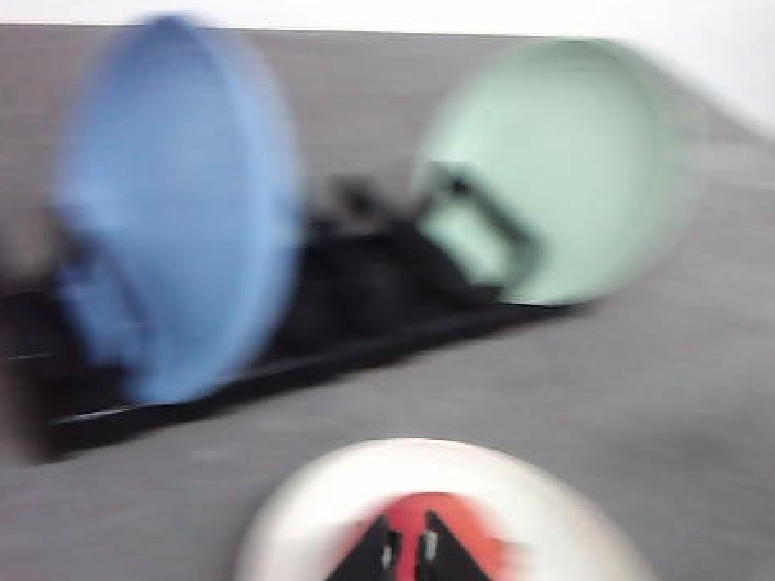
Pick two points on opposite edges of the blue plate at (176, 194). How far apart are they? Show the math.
Real span ≈ 19.9 cm
Edge pixels: (171, 16), (185, 399)
Span in the image = √((185 - 171)² + (399 - 16)²) = 383 px
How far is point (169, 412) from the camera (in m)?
0.410
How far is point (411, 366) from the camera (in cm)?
50.0
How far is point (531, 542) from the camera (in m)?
0.412
